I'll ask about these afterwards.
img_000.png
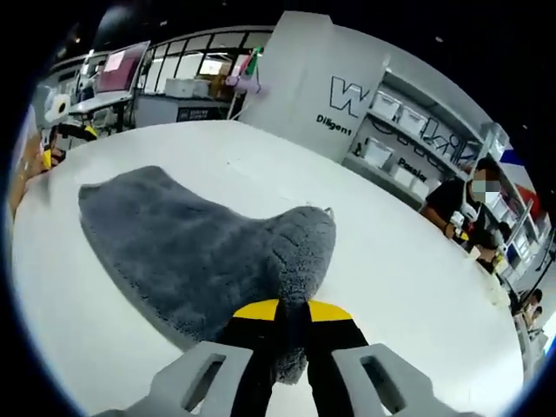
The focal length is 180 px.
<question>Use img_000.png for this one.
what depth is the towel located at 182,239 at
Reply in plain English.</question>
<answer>Depth: 6.9 in.</answer>
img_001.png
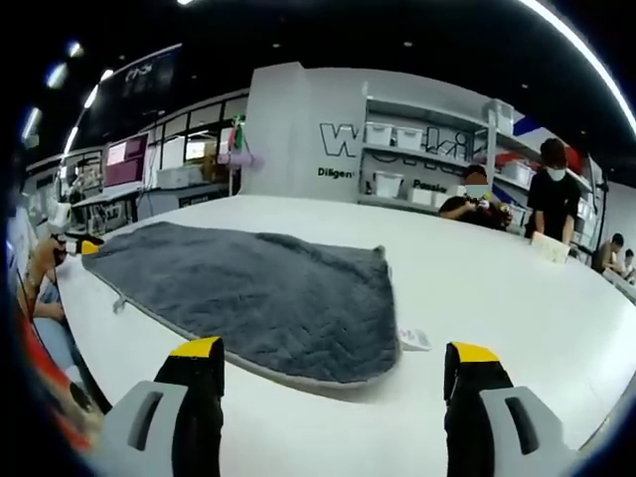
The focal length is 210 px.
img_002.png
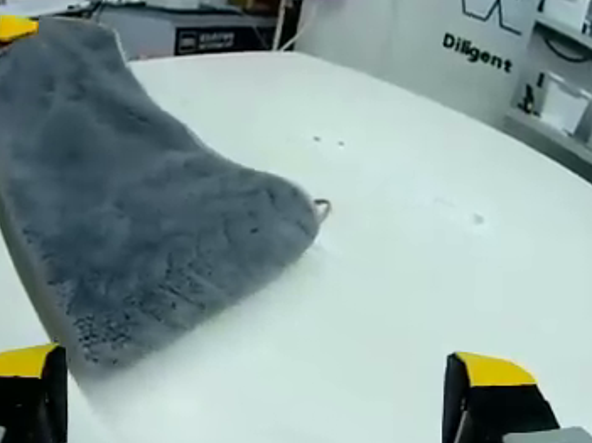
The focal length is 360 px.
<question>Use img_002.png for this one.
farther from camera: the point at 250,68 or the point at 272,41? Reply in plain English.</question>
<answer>Farther: the point at 272,41</answer>
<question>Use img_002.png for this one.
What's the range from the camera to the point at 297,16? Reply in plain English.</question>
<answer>It's about 97.5 in away.</answer>
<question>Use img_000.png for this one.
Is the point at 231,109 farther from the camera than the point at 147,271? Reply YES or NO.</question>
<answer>YES</answer>
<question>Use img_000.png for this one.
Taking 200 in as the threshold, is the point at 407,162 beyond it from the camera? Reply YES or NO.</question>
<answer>NO</answer>
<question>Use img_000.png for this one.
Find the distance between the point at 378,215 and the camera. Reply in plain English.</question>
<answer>About 21.3 in from the camera.</answer>
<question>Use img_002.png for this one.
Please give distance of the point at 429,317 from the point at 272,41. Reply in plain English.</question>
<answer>I'd say 108.0 in.</answer>
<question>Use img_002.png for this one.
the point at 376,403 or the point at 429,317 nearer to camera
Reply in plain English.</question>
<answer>The point at 376,403, I think.</answer>
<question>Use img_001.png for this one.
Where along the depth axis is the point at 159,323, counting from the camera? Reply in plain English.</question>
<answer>Estimated at 6.8 in.</answer>
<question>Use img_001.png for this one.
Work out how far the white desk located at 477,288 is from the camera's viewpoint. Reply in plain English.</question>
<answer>I'd estimate 12.3 in.</answer>
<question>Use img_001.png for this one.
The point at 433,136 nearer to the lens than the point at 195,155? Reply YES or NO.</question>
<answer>YES</answer>
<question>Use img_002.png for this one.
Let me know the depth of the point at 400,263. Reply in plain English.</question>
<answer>Somewhere near 11.3 in.</answer>
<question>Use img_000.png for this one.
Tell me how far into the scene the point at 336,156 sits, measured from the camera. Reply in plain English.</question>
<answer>Approximately 97.6 in.</answer>
